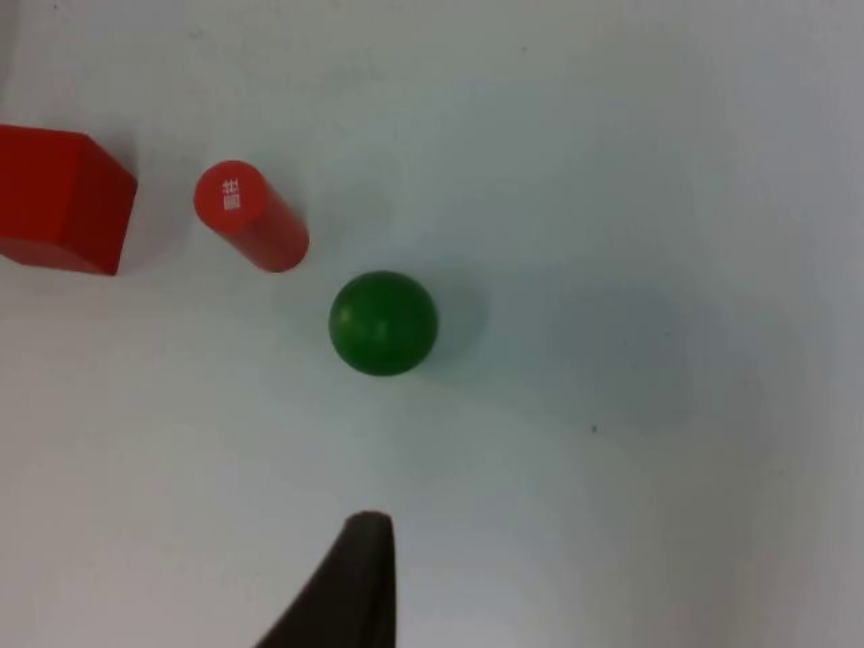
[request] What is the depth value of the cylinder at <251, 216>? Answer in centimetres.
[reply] 31.2cm.
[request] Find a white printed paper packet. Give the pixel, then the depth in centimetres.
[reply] I can't find the white printed paper packet in this picture.
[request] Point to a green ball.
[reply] <384, 321>
